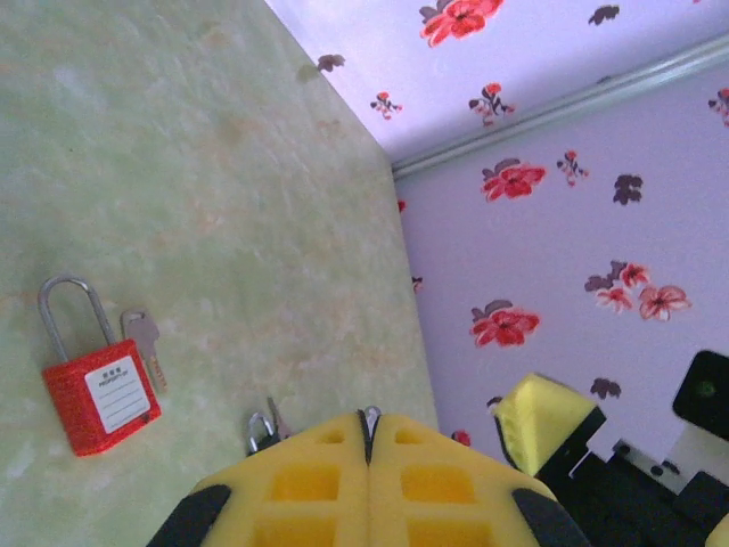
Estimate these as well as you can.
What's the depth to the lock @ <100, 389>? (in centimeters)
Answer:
21.2 centimeters
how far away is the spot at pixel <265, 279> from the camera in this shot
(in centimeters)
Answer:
39.9 centimeters
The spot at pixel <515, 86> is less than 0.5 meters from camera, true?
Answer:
nope
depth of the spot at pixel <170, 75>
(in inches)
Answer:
13.9 inches
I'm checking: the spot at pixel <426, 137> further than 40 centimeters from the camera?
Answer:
yep
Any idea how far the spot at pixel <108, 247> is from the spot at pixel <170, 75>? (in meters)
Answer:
0.170 meters
